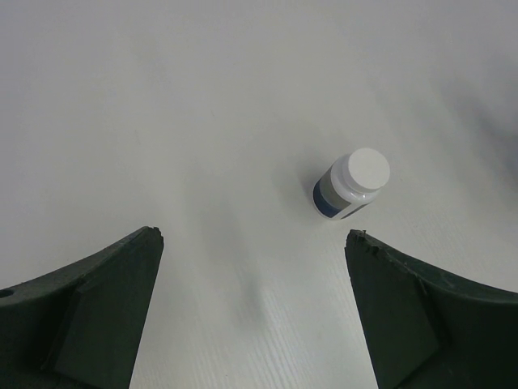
For the round white cap at pixel 367,166, what's the left/right correction for the gripper? Reply in plain English.
=> Looks like 9.6cm right.
Along the approach direction, how far must the gripper still advance to reach the vial at pixel 351,184? Reply in plain English.
=> 9.8cm or so.
is the vial at pixel 351,184 more right than the gripper fingers
=> Yep
What is the depth gap between the gripper fingertips and the round white cap at pixel 367,166, along the approach direction only? Reply in plain English.
=> Still 11.0cm.
